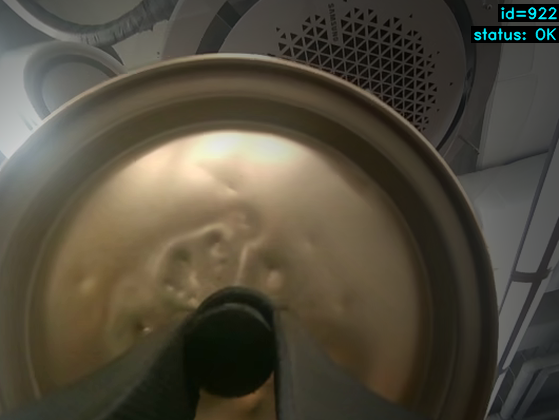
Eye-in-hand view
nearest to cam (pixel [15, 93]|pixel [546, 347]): pixel [15, 93]
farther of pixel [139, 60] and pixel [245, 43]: pixel [139, 60]
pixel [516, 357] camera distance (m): 4.0
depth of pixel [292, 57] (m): 1.0
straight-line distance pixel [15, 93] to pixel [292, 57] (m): 0.9
